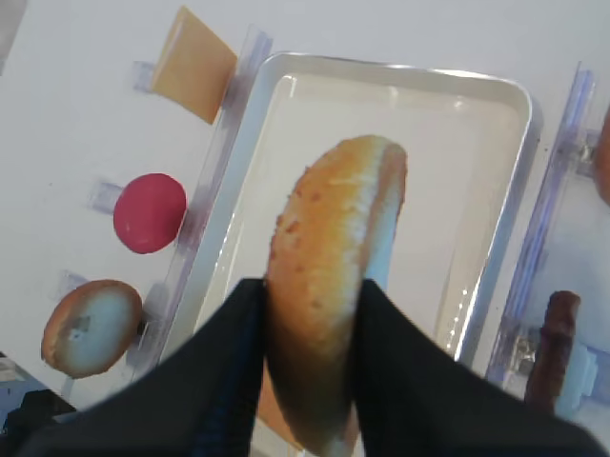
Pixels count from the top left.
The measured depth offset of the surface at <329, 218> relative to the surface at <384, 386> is 0.028 m.
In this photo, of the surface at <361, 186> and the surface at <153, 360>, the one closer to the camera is the surface at <361, 186>.
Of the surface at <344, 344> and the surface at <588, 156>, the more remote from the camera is the surface at <588, 156>.
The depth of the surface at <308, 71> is 0.457 m.
